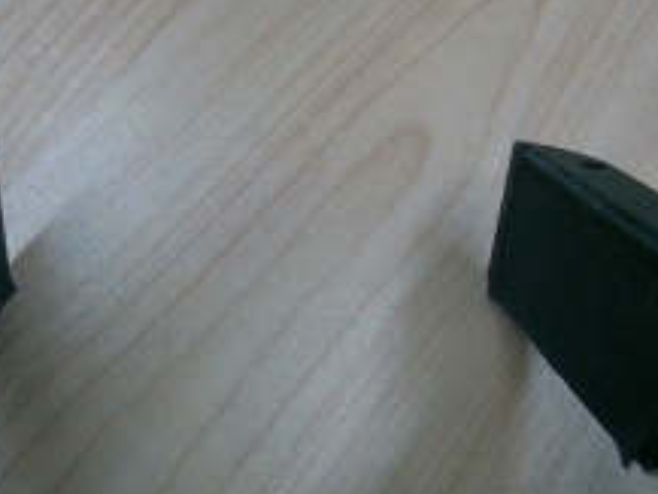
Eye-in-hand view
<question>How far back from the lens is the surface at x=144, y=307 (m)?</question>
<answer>0.106 m.</answer>
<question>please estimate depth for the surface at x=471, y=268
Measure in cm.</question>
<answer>12.0 cm.</answer>
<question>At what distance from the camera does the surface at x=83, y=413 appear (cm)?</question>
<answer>9.9 cm.</answer>
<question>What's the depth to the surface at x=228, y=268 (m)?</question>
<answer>0.111 m.</answer>
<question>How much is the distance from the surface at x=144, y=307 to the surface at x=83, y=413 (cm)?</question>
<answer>1.9 cm.</answer>
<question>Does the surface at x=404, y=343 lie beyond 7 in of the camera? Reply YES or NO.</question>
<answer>NO.</answer>
